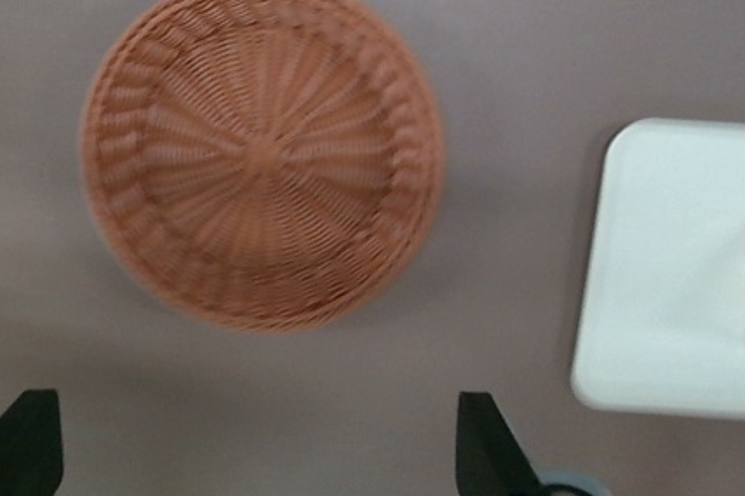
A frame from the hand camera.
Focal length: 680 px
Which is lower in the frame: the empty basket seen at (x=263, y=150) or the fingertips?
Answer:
The fingertips
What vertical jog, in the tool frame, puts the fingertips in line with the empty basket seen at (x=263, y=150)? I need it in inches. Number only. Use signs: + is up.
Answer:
0.4
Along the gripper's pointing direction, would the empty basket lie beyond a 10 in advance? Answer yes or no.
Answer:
Yes
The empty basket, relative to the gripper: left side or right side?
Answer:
left
